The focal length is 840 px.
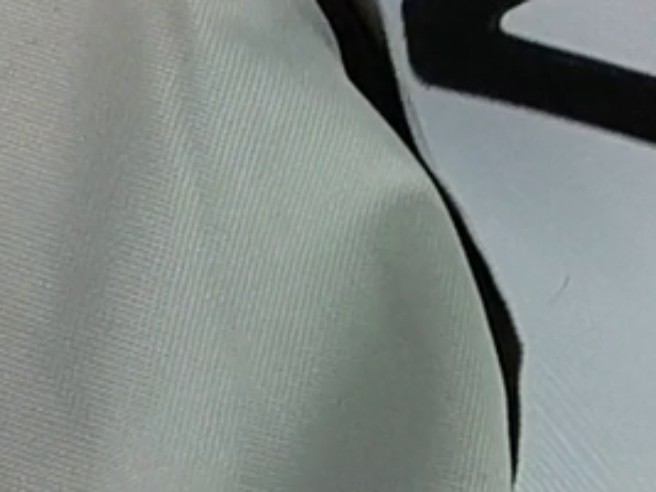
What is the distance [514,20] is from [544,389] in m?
0.169

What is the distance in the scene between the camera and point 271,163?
153 millimetres

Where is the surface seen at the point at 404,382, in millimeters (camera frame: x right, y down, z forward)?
(13, 24, 146)

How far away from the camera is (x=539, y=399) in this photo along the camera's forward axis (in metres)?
0.312

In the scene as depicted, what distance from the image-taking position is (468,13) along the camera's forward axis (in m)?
0.135

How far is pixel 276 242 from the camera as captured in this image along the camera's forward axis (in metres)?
0.150

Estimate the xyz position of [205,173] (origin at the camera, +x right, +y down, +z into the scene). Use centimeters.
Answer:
(-2.2, -1.3, 15.1)

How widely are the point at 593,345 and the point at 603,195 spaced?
0.070 m

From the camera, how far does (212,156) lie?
15.1cm

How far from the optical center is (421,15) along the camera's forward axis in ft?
0.453

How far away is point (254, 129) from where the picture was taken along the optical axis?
0.153 m

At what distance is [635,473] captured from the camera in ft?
1.040

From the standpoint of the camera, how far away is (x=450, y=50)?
13.8 cm

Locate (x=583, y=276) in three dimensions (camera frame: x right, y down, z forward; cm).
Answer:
(10.7, 1.3, 33.8)

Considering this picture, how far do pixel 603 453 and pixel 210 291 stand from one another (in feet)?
0.739

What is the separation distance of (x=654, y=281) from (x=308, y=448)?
0.834 feet
